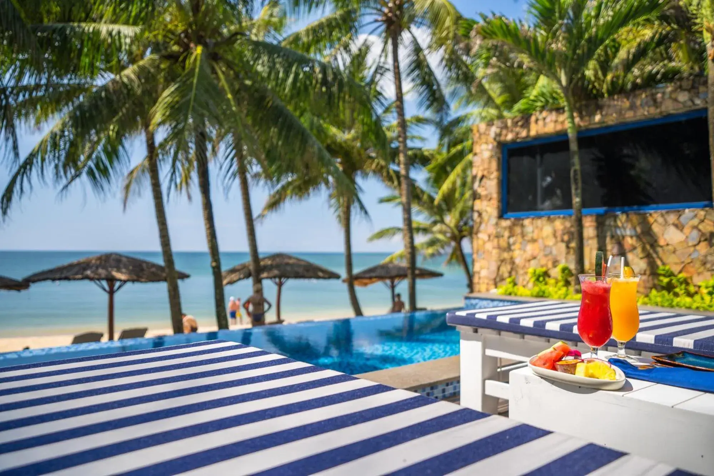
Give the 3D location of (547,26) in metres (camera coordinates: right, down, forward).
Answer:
(2.55, -2.82, 7.16)

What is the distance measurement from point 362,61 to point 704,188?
21.4ft

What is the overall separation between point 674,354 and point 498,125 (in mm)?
7539

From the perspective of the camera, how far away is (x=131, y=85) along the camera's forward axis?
24.3 ft

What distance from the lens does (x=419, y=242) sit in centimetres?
1745

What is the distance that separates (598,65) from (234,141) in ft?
18.0

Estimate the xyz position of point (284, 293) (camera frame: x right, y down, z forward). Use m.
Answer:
(-5.49, 4.20, 40.69)

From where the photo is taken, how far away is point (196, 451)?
1061 millimetres

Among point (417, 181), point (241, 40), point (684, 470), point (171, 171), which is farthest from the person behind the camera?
point (417, 181)

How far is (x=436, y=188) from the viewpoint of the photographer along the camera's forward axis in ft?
55.2

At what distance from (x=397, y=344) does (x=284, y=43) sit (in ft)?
20.4

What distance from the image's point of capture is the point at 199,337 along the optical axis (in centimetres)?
662

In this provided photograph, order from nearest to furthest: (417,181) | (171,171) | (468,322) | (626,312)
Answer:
(626,312), (468,322), (171,171), (417,181)

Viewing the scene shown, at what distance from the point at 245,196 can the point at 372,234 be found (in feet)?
27.0

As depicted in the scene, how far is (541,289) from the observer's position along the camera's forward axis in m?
8.12

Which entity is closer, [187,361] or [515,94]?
[187,361]

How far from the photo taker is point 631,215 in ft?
24.7

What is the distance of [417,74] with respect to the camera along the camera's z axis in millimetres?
10711

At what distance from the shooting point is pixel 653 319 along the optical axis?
2895 millimetres

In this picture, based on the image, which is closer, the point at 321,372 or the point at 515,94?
the point at 321,372

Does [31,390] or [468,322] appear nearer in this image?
[31,390]

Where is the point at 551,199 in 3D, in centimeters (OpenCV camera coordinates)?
(309, -61, 853)

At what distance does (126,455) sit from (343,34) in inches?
397
